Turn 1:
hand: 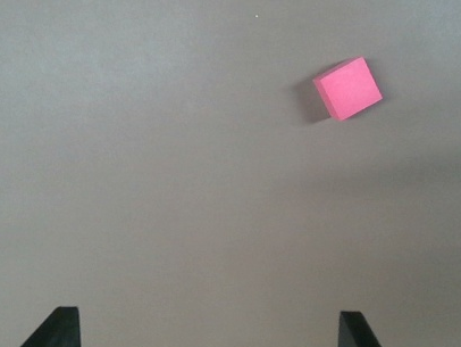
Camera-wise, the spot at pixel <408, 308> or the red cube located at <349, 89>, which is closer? The red cube located at <349, 89>
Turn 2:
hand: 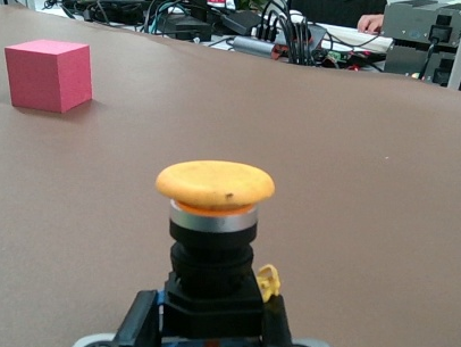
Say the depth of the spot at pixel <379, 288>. 0.23 m
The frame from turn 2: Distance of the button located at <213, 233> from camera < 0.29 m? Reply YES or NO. YES
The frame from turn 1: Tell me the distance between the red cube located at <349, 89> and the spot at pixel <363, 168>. 0.13 m
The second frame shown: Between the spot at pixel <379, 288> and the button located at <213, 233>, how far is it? 0.14 m
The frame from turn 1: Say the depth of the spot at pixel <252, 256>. 0.66 m
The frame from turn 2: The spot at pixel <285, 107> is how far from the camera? 0.52 m
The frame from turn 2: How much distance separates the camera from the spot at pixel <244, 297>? 0.14 m
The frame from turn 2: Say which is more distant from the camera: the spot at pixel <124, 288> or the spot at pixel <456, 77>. The spot at pixel <456, 77>
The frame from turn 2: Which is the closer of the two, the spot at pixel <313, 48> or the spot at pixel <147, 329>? The spot at pixel <147, 329>
